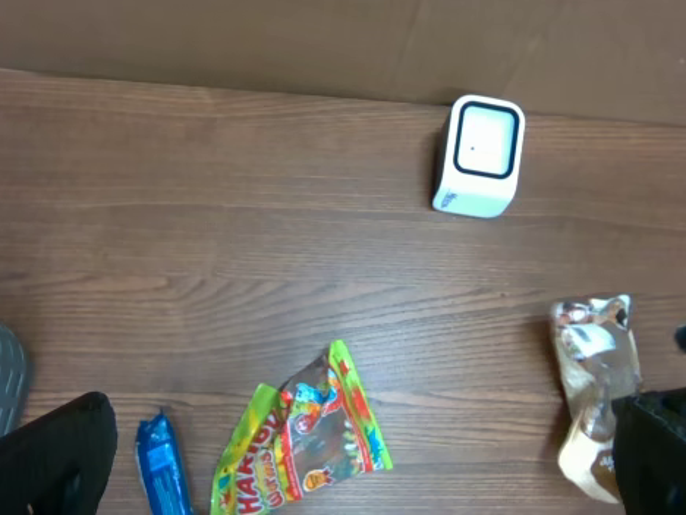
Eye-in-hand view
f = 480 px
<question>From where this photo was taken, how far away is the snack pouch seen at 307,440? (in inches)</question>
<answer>The snack pouch seen at 307,440 lies at roughly 17.5 in from the camera.</answer>
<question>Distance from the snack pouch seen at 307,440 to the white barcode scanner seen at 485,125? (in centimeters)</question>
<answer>Going straight from the white barcode scanner seen at 485,125 to the snack pouch seen at 307,440 covers 39.2 cm.</answer>
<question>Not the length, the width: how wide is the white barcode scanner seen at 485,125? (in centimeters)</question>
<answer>For the white barcode scanner seen at 485,125, the width is 9.2 cm.</answer>
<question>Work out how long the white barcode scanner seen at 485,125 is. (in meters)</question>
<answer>The longest measurement of the white barcode scanner seen at 485,125 is around 0.138 m.</answer>
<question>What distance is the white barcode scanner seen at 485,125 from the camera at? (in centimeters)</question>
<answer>Seen from the camera, the white barcode scanner seen at 485,125 lies at a depth of 55.1 cm.</answer>
